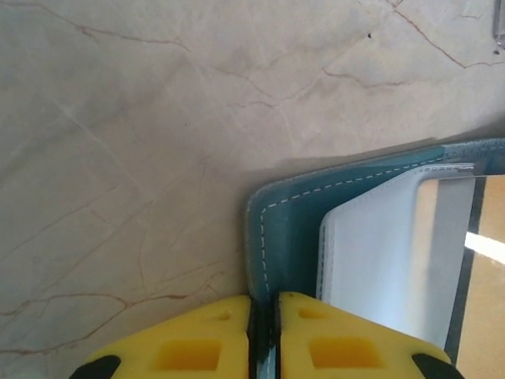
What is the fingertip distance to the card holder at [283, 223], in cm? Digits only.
2.4

